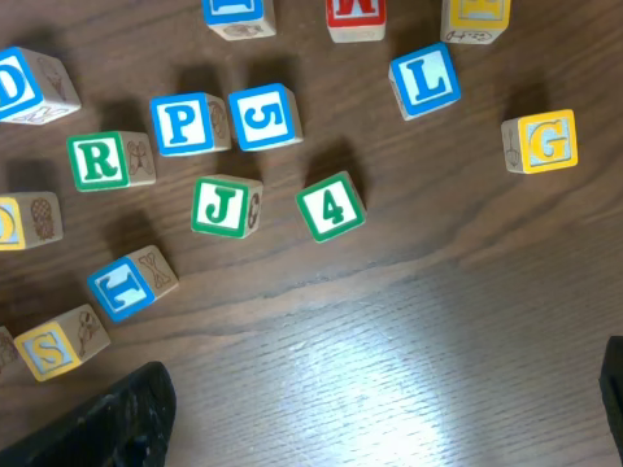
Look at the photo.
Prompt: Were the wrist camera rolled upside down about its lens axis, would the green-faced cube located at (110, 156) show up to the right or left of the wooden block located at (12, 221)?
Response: left

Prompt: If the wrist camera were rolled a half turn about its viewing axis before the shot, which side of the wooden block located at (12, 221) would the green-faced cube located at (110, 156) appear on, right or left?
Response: left

